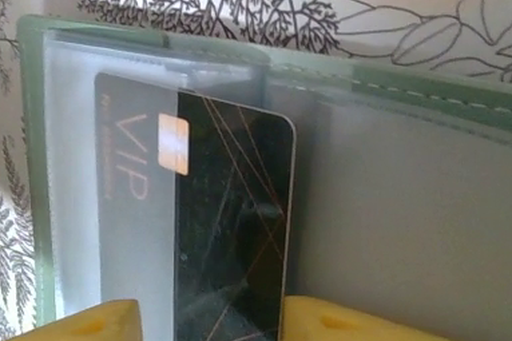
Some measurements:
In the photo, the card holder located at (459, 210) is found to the right of the gripper.
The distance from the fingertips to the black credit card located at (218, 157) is 31 mm.
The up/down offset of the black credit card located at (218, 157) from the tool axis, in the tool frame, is 22 mm up.
